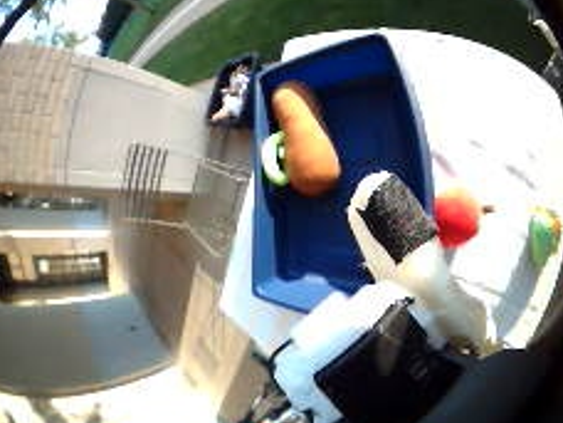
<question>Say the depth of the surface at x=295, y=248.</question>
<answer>35.7 cm</answer>
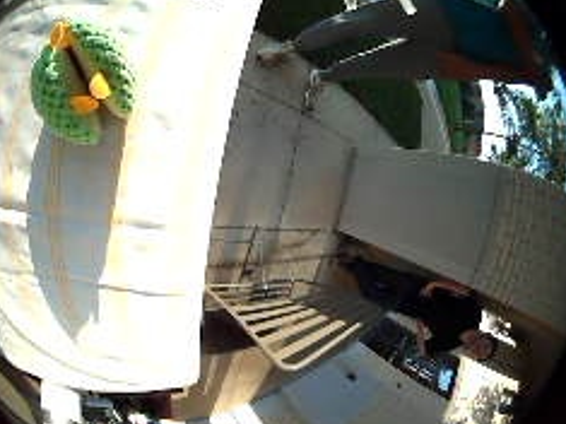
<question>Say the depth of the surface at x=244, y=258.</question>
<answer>114.9 cm</answer>
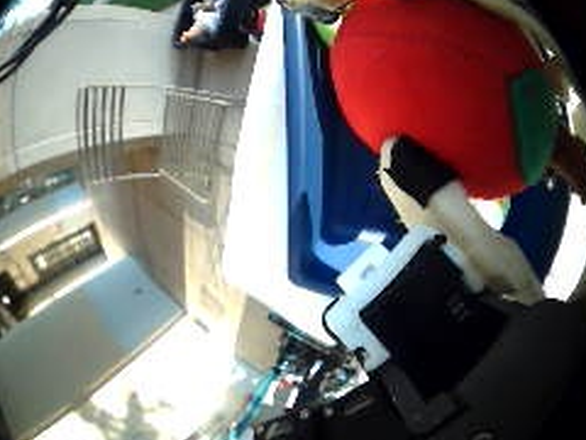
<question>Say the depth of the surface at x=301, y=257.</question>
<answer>15.4 cm</answer>
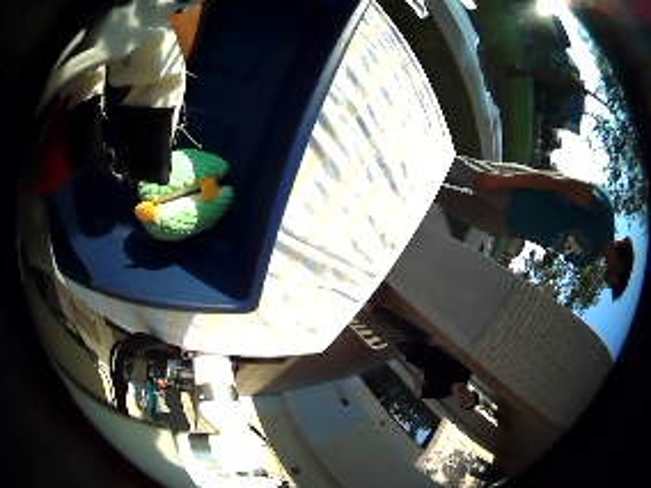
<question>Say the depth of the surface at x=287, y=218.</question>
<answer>23.8 cm</answer>
